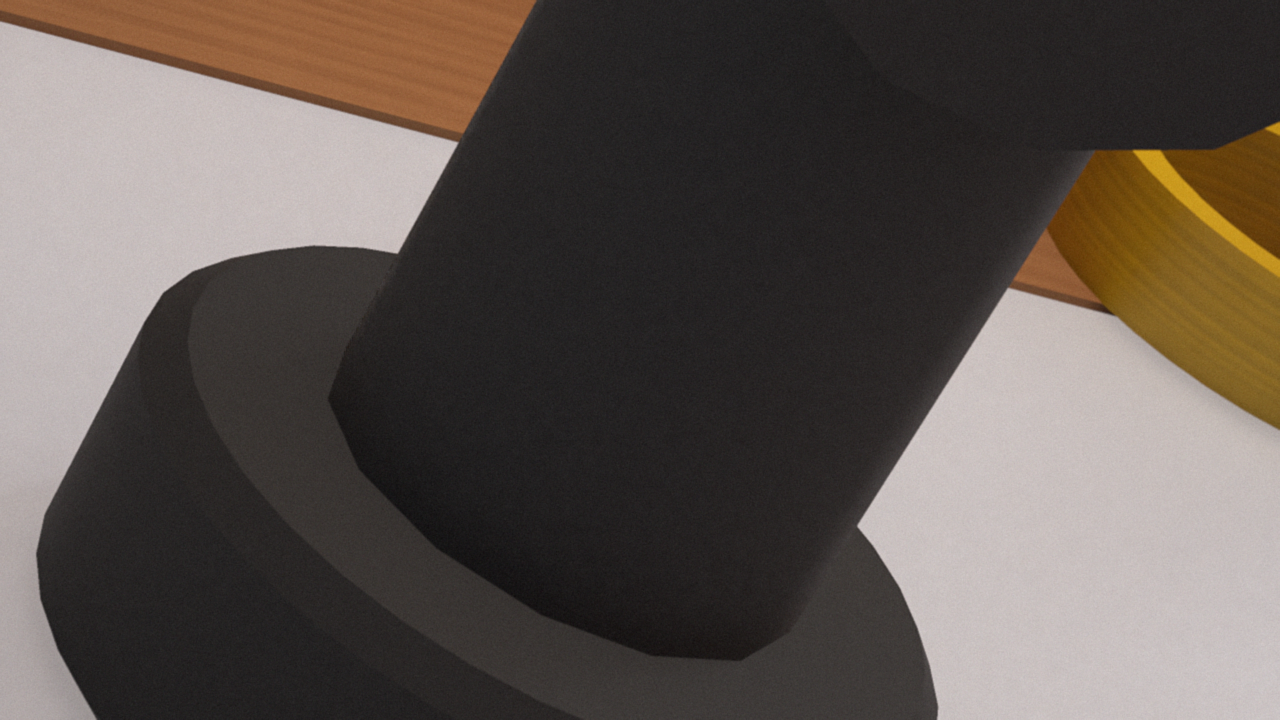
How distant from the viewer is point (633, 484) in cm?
36.4

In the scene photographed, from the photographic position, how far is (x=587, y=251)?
0.358 m

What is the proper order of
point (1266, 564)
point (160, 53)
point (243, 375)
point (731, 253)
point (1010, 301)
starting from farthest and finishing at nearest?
point (1010, 301) → point (1266, 564) → point (160, 53) → point (243, 375) → point (731, 253)

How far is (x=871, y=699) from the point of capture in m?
0.391

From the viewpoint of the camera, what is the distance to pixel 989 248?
0.361 metres

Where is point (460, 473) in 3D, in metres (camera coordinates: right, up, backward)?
(-0.018, -0.012, -0.369)

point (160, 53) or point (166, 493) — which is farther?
point (160, 53)

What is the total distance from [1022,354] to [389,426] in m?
0.247

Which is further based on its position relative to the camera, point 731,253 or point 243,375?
point 243,375

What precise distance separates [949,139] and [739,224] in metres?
0.022

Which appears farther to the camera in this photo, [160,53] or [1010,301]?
[1010,301]

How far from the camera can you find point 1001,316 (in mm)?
615

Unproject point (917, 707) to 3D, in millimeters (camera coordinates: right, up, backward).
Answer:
(31, -38, -395)

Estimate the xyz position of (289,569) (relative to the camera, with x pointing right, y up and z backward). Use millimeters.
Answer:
(-35, -21, -358)

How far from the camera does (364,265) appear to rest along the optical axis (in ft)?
1.378

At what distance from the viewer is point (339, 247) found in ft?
1.380

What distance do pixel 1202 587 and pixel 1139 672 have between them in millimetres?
42

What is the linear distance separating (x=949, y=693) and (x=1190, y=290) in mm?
165

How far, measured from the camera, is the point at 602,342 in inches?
14.15

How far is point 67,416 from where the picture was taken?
1.410ft

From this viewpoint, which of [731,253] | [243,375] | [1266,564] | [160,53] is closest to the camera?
[731,253]
